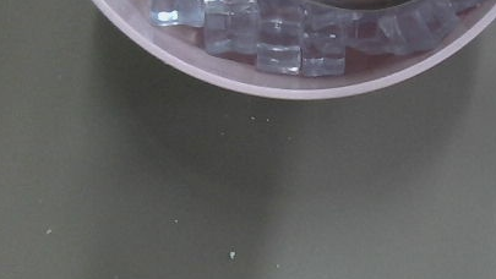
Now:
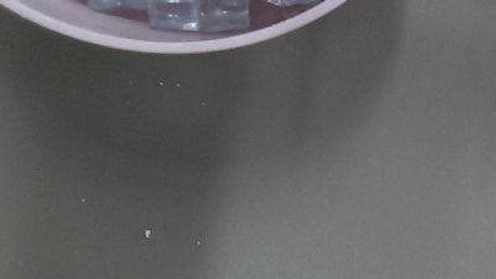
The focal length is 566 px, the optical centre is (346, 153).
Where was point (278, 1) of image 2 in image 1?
[372, 51]
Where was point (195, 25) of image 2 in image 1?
[296, 69]
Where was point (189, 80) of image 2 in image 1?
[277, 115]
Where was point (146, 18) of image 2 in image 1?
[252, 62]
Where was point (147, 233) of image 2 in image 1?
[232, 253]
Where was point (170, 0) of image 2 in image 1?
[278, 48]
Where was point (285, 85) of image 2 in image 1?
[365, 123]
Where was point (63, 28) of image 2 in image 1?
[197, 74]
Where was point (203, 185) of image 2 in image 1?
[285, 212]
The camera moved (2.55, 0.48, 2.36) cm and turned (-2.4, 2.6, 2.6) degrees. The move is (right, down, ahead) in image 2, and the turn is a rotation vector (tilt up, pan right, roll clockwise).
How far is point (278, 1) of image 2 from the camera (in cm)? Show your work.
Match in image 1: (372, 51)
Lens distortion: small
Without the rotation = (372, 51) rotated by (2.4, -2.6, -2.6) degrees = (341, 26)
Parallax in x = 341 − 278 = 63 px
Pixels from centre = 341 − 346 = -5 px
Depth = (focal length × move right − pixels from centre × move ahead) ÷ parallax = (566 × 2.55 − (-5) × 2.36) ÷ 63 = (1443.3 − (-11.8)) ÷ 63 = 1455.1 ÷ 63 = 23.1 cm
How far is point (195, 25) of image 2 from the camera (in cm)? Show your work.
Match in image 1: (296, 69)
Lens distortion: small
Without the rotation = (296, 69) rotated by (2.4, -2.6, -2.6) degrees = (265, 47)
Parallax in x = 265 − 195 = 70 px
Pixels from centre = 265 − 346 = -81 px
Depth = (focal length × move right − pixels from centre × move ahead) ÷ parallax = (566 × 2.55 − (-81) × 2.36) ÷ 70 = (1443.3 − (-191.16)) ÷ 70 = 1634.46 ÷ 70 = 23.3 cm
